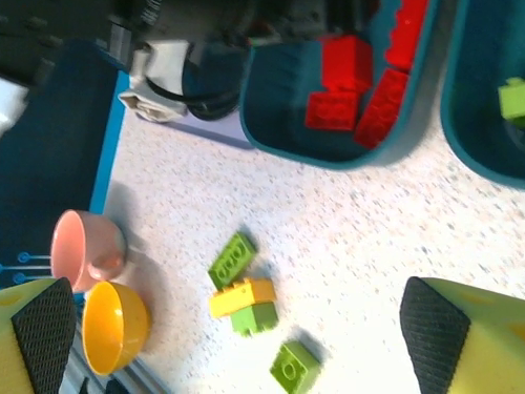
> Find the left/right offset of the yellow lego at pixel 252,291 relative to the tips of the gripper. Measure in mm. Answer in JSON. Count right as positive.
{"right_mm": 17}
> Find the left/right offset of the small light-green lego at pixel 237,254 relative to the tips of the gripper. Measure in mm. Answer in JSON. Positive means right.
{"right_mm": 4}
> Forward gap along the gripper's axis between gripper tips and the yellow lego at pixel 252,291? Measure in mm. Answer in JSON.
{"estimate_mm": 215}
> How far ahead along the tool axis is the small light-green lego at pixel 237,254 from the TCP? Measure in mm. Answer in JSON.
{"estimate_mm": 270}
